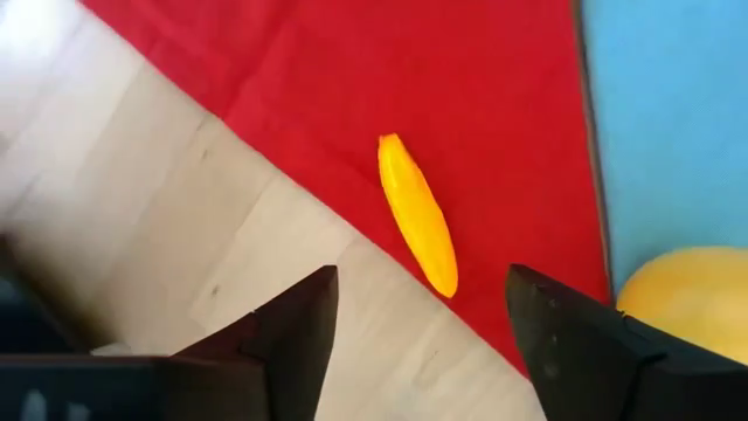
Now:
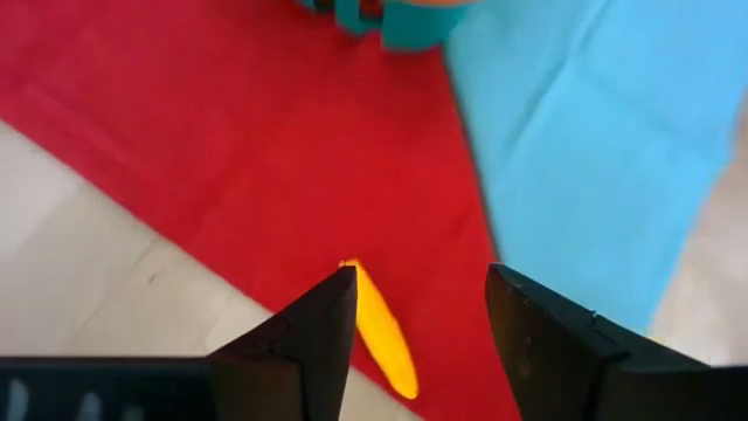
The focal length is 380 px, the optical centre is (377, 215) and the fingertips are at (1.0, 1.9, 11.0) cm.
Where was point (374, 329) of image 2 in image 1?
[408, 215]
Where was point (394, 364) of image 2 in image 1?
[431, 256]
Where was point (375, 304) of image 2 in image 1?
[414, 187]
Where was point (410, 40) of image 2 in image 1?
out of view
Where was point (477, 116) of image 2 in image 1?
out of view
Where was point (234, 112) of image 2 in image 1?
out of view
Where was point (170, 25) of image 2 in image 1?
out of view
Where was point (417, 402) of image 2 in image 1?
[455, 301]
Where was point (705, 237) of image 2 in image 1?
out of view
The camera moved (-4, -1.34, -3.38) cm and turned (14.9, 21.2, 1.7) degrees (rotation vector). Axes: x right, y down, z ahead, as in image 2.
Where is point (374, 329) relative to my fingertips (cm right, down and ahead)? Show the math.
In image 1: (408, 215)
Lens distortion: small
With the camera's turn undone = (408, 215) rotated by (-14.9, -21.2, -1.7) degrees = (263, 321)
Disparity in x = 263 - 374 = -111 px
Pixels from centre = 263 - 377 = -114 px
Depth = (focal length * move right - pixels from centre * move ahead) / disparity = (380 * (-4) - (-114) * (-3.38)) / (-111) = (-1520 - 385.32) / (-111) = -1905.32 / (-111) = 17.2 cm
Right of the camera = (x - centre x) * depth / focal length = (374 - 377) * 17.2 / 380 = -0.1 cm
Down from the camera = (y - centre y) * depth / focal length = (329 - 215) * 17.2 / 380 = 5.2 cm
Offset = (right, down, depth) - fingertips = (-0.1, 5.2, 17.2) - (1.0, 1.9, 11.0) = (-1.1, 3.3, 6.2) cm
Would closing now pinch that exact spot? no
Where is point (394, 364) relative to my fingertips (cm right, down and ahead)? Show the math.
In image 1: (431, 256)
Lens distortion: small
With the camera's turn undone = (431, 256) rotated by (-14.9, -21.2, -1.7) degrees = (289, 364)
Disparity in x = 289 - 394 = -105 px
Pixels from centre = 289 - 377 = -88 px
Depth = (focal length * move right - pixels from centre * move ahead) / disparity = (380 * (-4) - (-88) * (-3.38)) / (-105) = (-1520 - 297.44) / (-105) = -1817.44 / (-105) = 17.3 cm
Right of the camera = (x - centre x) * depth / focal length = (394 - 377) * 17.3 / 380 = 0.8 cm
Down from the camera = (y - centre y) * depth / focal length = (364 - 215) * 17.3 / 380 = 6.8 cm
Offset = (right, down, depth) - fingertips = (0.8, 6.8, 17.3) - (1.0, 1.9, 11.0) = (-0.2, 4.9, 6.3) cm
Would closing now pinch that exact spot? no
